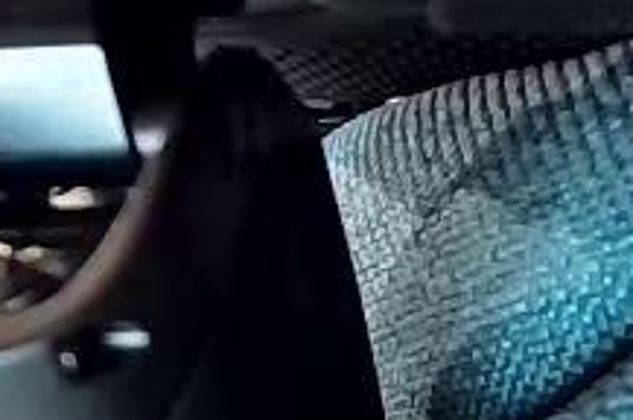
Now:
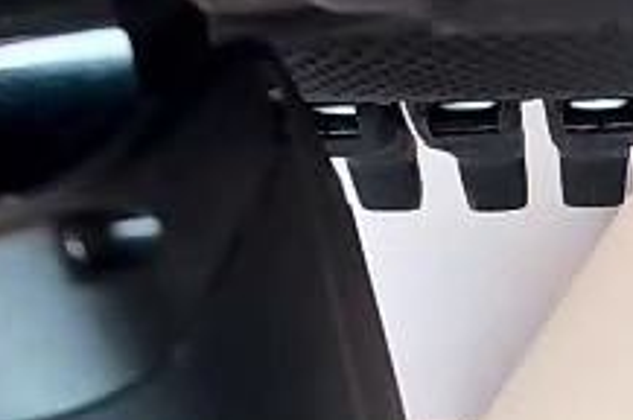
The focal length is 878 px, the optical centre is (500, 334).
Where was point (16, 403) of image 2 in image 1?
moved
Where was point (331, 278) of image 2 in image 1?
on the gripper
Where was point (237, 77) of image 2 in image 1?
on the gripper
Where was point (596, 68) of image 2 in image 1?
on the gripper
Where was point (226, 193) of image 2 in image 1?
on the gripper
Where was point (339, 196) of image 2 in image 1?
on the gripper
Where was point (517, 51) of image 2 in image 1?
on the gripper
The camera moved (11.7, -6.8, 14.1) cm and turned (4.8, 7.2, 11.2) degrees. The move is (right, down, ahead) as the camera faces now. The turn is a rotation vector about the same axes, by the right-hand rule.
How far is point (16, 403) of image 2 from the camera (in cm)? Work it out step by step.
Same point in image 1: it moved, so can't triangulate
Estimated depth ≈ 5.3 cm
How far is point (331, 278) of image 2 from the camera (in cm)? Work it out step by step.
Same point in image 1: it moves with the camera, so can't triangulate
Estimated depth ≈ 6.8 cm
